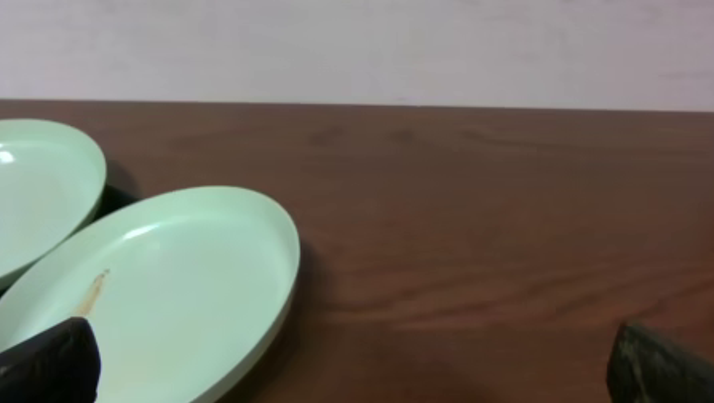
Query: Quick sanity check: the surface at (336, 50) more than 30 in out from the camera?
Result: no
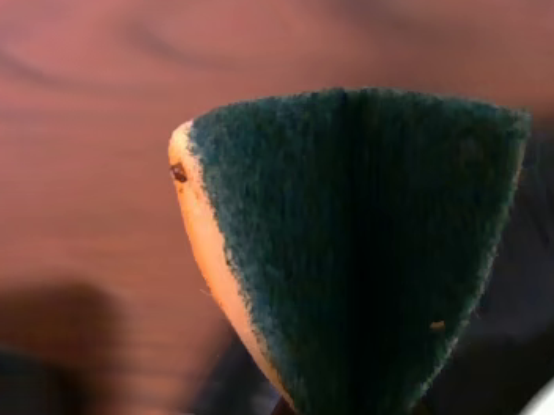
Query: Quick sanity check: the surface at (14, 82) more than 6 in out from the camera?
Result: yes
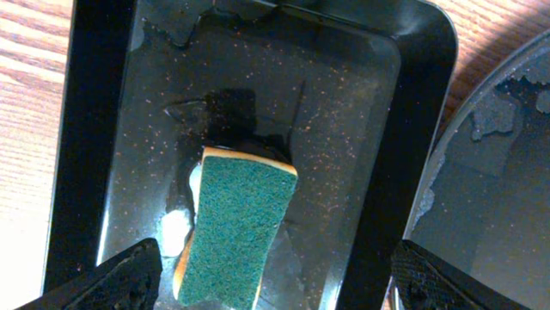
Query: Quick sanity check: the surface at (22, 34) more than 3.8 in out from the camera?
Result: yes
